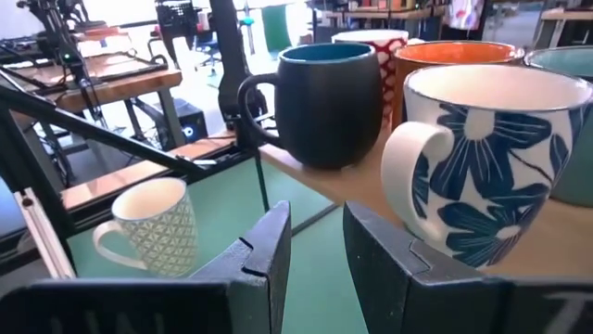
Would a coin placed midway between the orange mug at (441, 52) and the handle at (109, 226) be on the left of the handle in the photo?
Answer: no
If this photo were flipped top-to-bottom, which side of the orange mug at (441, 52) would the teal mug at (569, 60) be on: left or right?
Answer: right
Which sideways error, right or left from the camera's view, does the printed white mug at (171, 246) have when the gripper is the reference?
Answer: left
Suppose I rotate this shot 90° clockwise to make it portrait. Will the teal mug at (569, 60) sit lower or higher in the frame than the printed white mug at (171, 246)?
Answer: lower
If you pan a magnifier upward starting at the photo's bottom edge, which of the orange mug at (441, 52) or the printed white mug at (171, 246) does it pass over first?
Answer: the printed white mug
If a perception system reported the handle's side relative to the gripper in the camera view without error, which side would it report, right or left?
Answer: left
